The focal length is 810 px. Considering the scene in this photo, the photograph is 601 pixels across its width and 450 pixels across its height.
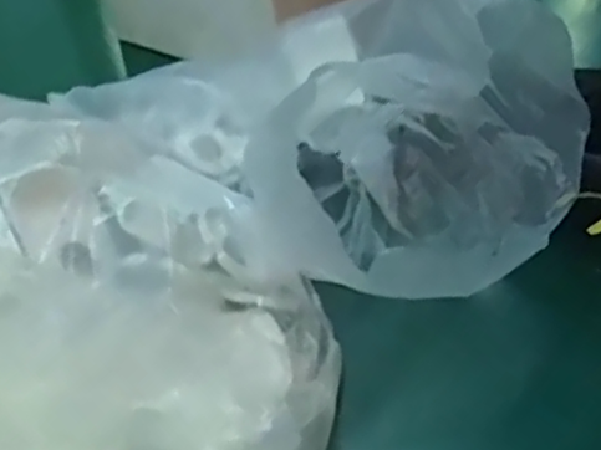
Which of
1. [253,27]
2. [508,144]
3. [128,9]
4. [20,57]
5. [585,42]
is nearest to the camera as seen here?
[508,144]

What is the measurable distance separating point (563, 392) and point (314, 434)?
10.44 inches

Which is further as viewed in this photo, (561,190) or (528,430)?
(528,430)

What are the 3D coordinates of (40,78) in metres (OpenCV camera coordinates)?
(-0.630, -0.356, 2.031)

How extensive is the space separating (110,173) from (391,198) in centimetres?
17.7

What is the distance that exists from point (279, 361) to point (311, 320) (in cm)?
4.3

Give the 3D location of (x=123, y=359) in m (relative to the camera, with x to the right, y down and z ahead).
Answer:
(-0.083, 0.064, 0.388)

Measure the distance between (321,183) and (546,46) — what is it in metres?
0.18

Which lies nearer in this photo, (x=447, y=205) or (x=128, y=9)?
(x=447, y=205)

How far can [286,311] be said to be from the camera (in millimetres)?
447

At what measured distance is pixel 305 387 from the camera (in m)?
0.42

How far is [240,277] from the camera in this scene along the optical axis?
44.2 centimetres

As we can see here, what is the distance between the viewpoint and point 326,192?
0.55m

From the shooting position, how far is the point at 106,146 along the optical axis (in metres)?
0.50

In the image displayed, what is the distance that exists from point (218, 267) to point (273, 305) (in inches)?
1.42

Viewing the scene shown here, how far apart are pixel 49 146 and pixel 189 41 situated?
0.966 ft

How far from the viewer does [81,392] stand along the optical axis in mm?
367

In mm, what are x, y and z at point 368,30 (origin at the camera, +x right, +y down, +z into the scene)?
(48, -136, 561)

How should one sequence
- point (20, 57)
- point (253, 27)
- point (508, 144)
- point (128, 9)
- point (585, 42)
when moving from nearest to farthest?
point (508, 144), point (253, 27), point (128, 9), point (585, 42), point (20, 57)

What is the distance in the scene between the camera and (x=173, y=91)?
1.978 ft

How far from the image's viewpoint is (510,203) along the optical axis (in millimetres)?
479

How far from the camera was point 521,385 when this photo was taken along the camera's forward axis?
583 mm
